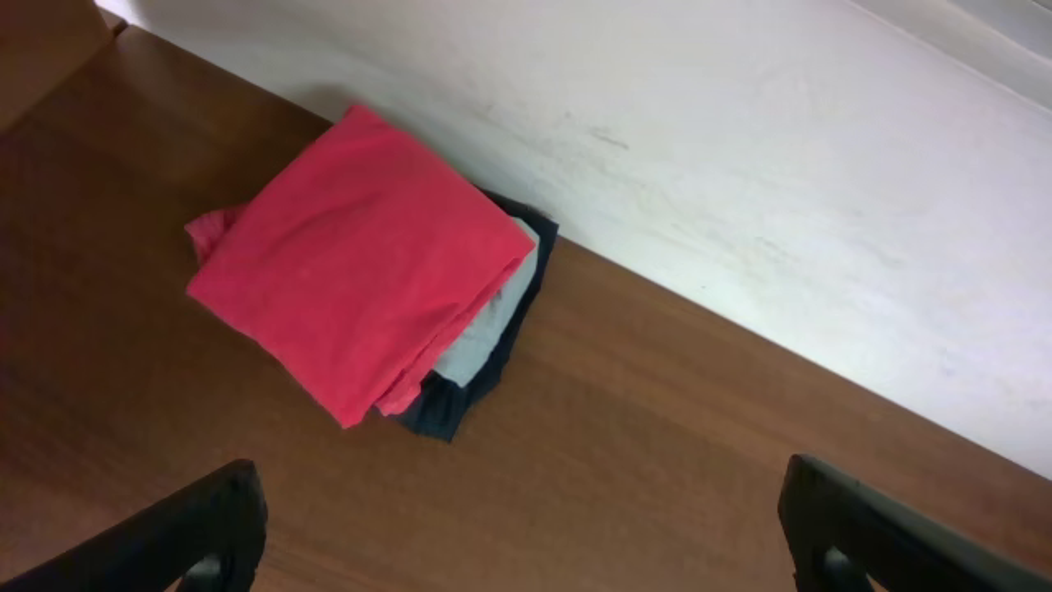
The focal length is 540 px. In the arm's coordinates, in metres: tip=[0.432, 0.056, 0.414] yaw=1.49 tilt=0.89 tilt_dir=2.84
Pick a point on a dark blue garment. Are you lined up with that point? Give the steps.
Dark blue garment: at (433, 416)
Where the gripper would land if it went straight down: (396, 518)
Gap right in the image ≈ 0.022 m
Gap up in the image ≈ 0.086 m
Image right, in the arm's axes = (cos(yaw), sin(yaw)) = (cos(1.49), sin(1.49)) = (0.081, 0.997)
Image up, in the arm's axes = (-sin(yaw), cos(yaw)) = (-0.997, 0.081)
Move = gap right × image right + gap up × image up = 0.022 × (0.081, 0.997) + 0.086 × (-0.997, 0.081) = (-0.084, 0.029) m
Goal = tip + move = (0.432, 0.056) + (-0.084, 0.029) = (0.348, 0.085) m
Distance to move = √((-0.084)² + 0.029²) = 0.089 m
Lined up (within 0.02 m)? 0.089 ≥ 0.02, so no
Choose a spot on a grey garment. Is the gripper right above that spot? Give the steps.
Grey garment: at (462, 360)
Where the gripper would land if it went straight down: (396, 518)
Gap right in the image ≈ 0.040 m
Gap up in the image ≈ 0.128 m
Image right, in the arm's axes = (cos(yaw), sin(yaw)) = (cos(1.49), sin(1.49)) = (0.081, 0.997)
Image up, in the arm's axes = (-sin(yaw), cos(yaw)) = (-0.997, 0.081)
Move = gap right × image right + gap up × image up = 0.040 × (0.081, 0.997) + 0.128 × (-0.997, 0.081) = (-0.124, 0.050) m
Goal = tip + move = (0.432, 0.056) + (-0.124, 0.050) = (0.308, 0.106) m
Distance to move = √((-0.124)² + 0.050²) = 0.134 m
Lined up (within 0.02 m)? 0.134 ≥ 0.02, so no
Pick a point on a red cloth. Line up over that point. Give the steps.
Red cloth: at (355, 268)
Where the gripper would land if it went straight down: (396, 518)
Gap right in the image ≈ -0.059 m
Gap up in the image ≈ 0.190 m
Image right, in the arm's axes = (cos(yaw), sin(yaw)) = (cos(1.49), sin(1.49)) = (0.081, 0.997)
Image up, in the arm's axes = (-sin(yaw), cos(yaw)) = (-0.997, 0.081)
Move = gap right × image right + gap up × image up = -0.059 × (0.081, 0.997) + 0.190 × (-0.997, 0.081) = (-0.194, -0.043) m
Goal = tip + move = (0.432, 0.056) + (-0.194, -0.043) = (0.238, 0.013) m
Distance to move = √((-0.194)² + (-0.043)²) = 0.199 m
Lined up before moving (within 0.02 m)? 0.199 ≥ 0.02, so no
